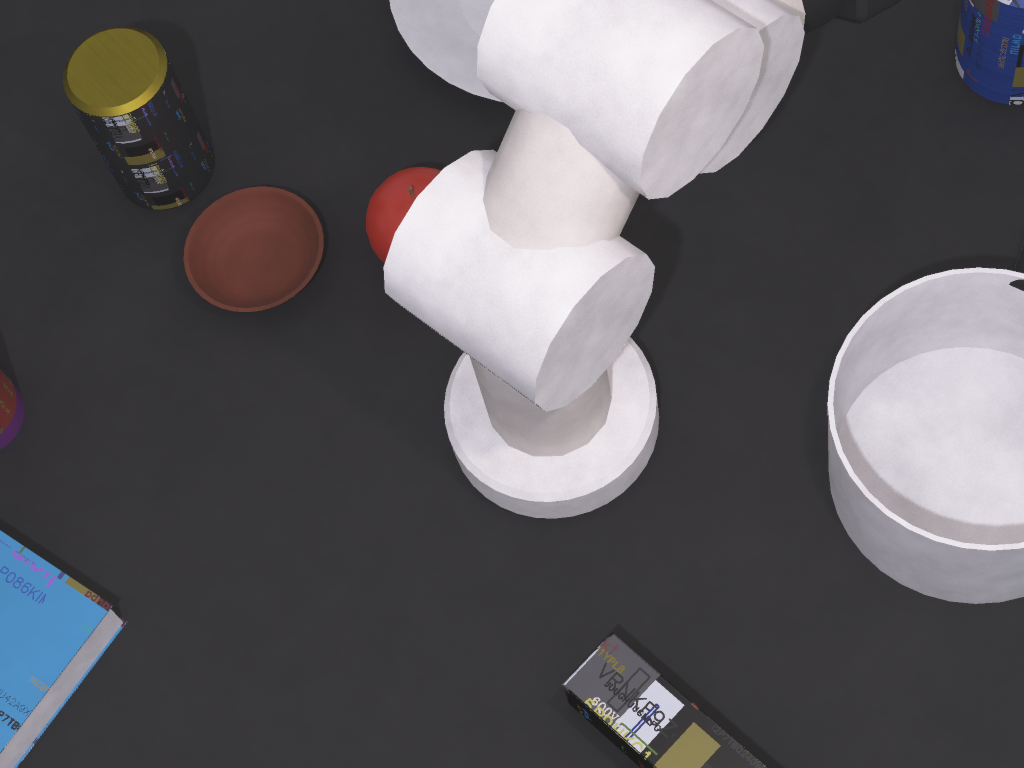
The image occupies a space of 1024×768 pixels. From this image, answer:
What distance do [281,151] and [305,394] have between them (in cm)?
18.1

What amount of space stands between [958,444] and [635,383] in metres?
0.19

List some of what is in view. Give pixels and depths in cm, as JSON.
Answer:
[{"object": "bowl", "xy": [253, 249], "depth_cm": 130.5}]

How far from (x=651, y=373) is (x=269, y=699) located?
0.974 feet

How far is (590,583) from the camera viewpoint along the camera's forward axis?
1185 millimetres

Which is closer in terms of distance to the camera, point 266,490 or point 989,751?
point 989,751

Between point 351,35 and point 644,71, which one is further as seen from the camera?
point 351,35

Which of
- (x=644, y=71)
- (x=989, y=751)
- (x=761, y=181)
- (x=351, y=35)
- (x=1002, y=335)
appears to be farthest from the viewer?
(x=351, y=35)

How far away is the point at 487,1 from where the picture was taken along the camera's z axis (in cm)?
136.6

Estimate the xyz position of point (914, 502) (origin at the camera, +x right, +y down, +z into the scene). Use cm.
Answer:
(23.6, 6.9, 117.8)

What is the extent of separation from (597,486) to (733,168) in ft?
0.81

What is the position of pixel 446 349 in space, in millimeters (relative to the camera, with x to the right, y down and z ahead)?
(-41, -22, 1262)

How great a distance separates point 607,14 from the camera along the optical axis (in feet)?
3.15

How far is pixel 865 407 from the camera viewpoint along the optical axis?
1207 mm

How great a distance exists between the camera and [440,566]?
3.939 ft

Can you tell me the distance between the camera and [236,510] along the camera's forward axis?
1232 mm

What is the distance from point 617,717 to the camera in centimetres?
110.9

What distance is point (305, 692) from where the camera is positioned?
3.863 ft
